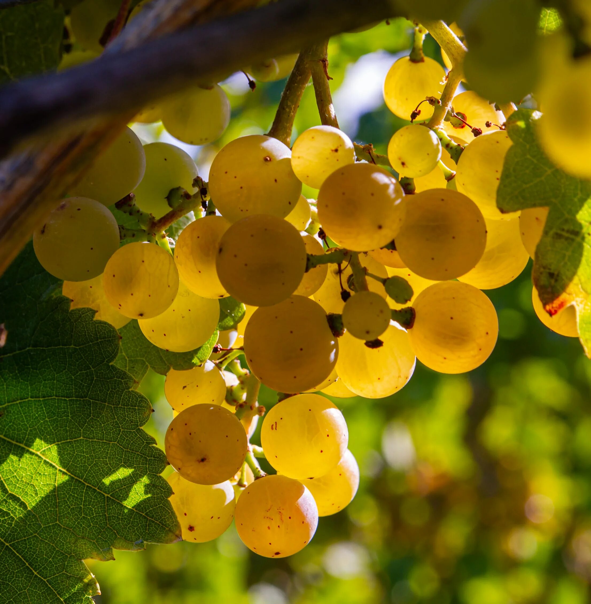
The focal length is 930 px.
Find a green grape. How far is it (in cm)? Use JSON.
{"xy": [291, 345], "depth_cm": 14.4}
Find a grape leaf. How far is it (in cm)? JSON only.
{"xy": [154, 355], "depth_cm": 18.5}
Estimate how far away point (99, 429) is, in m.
0.169
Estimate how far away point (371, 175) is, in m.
0.141
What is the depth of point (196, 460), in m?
0.162
